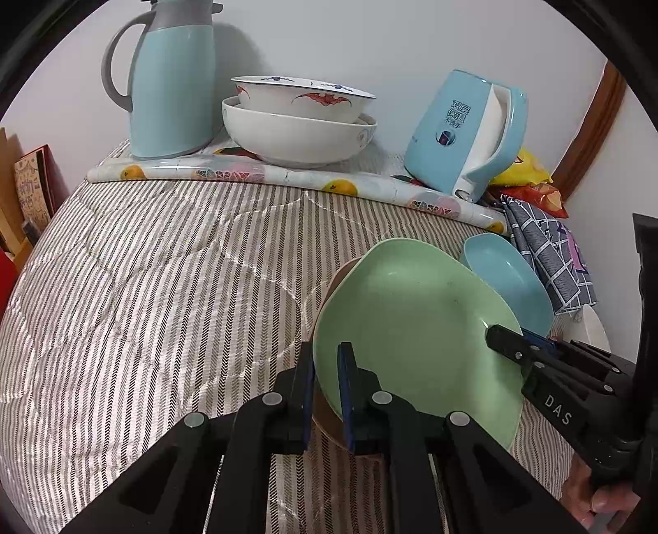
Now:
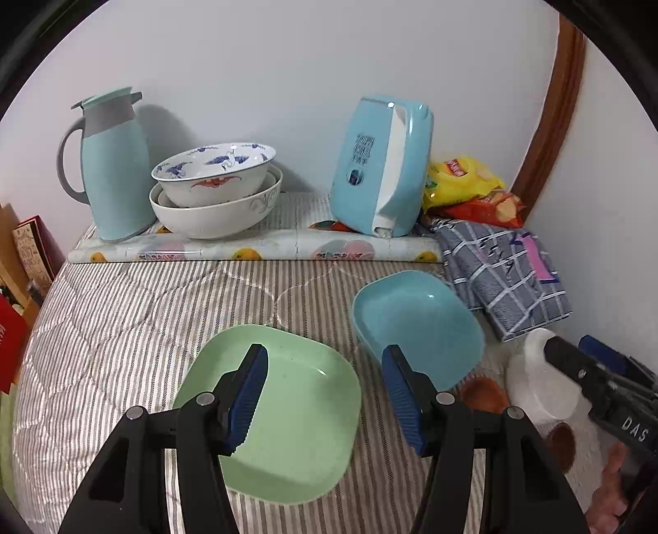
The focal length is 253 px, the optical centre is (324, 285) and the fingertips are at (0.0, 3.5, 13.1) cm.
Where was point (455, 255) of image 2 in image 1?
[523, 229]
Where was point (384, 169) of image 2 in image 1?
[476, 137]
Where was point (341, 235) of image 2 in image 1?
[428, 190]
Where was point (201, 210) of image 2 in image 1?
[308, 123]
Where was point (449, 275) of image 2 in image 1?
[516, 247]
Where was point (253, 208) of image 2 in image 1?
[359, 138]
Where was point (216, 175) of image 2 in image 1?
[332, 91]
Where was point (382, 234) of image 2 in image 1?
[464, 197]
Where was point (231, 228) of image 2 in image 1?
[328, 155]
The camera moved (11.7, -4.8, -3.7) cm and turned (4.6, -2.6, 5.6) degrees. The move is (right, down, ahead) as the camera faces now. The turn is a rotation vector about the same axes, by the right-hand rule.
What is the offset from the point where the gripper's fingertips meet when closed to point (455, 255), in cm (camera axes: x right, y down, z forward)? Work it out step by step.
In image 1: (523, 229)
Lens distortion: too large to triangulate
Depth by eye ≈ 30.4 cm
Right of the camera ≈ 17.4 cm
Down from the camera ≈ -4.1 cm
Offset = (right, down, depth) - fingertips = (17.4, -4.1, 30.4) - (0.0, 3.5, 13.1) = (17.4, -7.6, 17.3) cm
Between the fingers? no
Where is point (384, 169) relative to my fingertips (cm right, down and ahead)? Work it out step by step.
In image 1: (476, 137)
Lens distortion: too large to triangulate
Depth by eye ≈ 28.9 cm
Right of the camera ≈ 7.5 cm
Down from the camera ≈ -14.8 cm
Offset = (right, down, depth) - fingertips = (7.5, -14.8, 28.9) - (0.0, 3.5, 13.1) = (7.5, -18.3, 15.8) cm
Between the fingers? no
